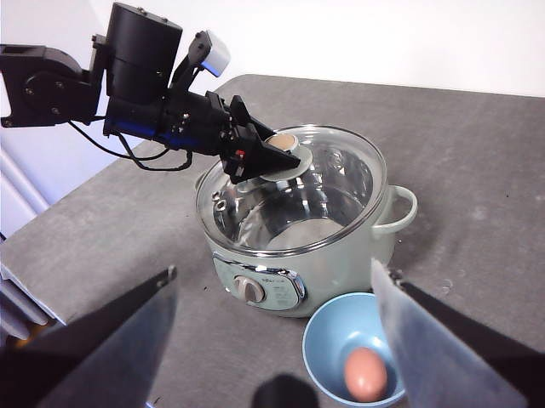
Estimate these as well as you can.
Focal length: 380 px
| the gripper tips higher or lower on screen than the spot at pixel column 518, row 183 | lower |
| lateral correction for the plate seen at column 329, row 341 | right |
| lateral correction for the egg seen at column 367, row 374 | right |
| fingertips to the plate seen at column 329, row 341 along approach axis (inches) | 9.0 |
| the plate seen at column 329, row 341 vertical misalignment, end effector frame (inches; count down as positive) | 8.9 |
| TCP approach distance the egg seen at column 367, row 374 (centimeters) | 17.8 |
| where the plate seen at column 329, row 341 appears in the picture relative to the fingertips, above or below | below |
